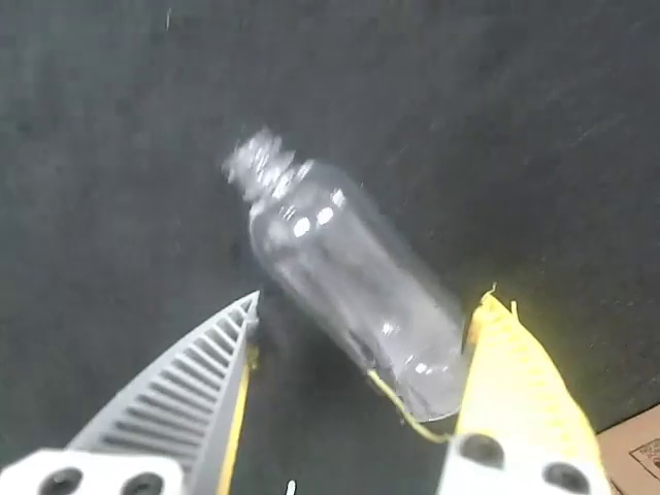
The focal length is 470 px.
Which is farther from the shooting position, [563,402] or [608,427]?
[608,427]

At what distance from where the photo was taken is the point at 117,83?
15.3cm

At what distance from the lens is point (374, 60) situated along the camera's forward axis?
0.519 feet

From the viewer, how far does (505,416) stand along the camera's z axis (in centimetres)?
8.7

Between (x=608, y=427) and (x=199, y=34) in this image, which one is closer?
(x=199, y=34)

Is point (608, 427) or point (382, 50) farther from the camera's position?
point (608, 427)

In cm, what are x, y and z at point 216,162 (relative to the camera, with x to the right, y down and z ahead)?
(-3.5, -2.7, 16.2)

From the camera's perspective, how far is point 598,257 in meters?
0.185

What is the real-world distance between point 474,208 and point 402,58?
6.0 centimetres

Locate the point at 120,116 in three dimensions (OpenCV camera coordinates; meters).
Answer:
(-0.065, -0.041, 0.155)

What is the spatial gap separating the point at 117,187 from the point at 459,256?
12.7 cm

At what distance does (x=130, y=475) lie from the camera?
69mm

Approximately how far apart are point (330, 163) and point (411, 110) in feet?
0.110

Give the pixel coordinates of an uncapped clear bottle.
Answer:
(351,284)

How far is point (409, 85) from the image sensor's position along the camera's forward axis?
0.161m

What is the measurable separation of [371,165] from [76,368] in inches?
5.29

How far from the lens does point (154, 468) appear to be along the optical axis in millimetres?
71

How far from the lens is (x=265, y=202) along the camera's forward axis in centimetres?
16.4
